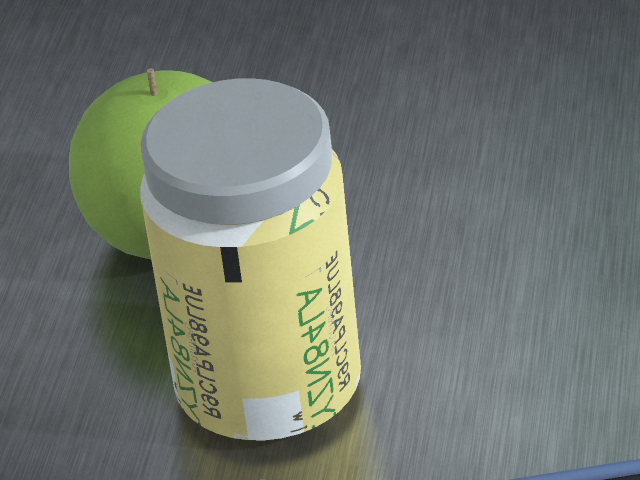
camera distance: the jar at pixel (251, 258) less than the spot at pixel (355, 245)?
yes
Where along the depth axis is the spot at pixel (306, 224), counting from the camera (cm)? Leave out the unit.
65.4
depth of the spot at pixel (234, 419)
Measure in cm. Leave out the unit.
69.9
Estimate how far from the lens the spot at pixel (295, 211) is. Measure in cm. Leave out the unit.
65.4
